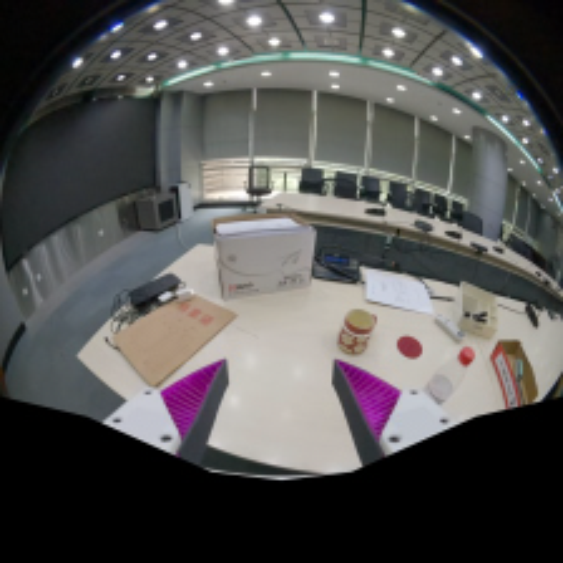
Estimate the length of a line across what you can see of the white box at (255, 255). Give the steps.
Actual span ≈ 31.4 cm
Opposite edges: (216, 261), (313, 247)
Apparent span = √((313 − 216)² + (261 − 247)²) = 98 px
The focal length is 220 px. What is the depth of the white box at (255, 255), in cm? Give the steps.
Depth = focal length × actual span ÷ apparent span = 220 × 31.4 ÷ 98 = 70.5 cm
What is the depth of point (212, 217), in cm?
428.9
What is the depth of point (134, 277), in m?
2.24
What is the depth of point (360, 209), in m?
2.09
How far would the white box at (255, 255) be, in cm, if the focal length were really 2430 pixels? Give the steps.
Depth = focal length × actual span ÷ apparent span = 2430 × 31.4 ÷ 98 = 778.6 cm
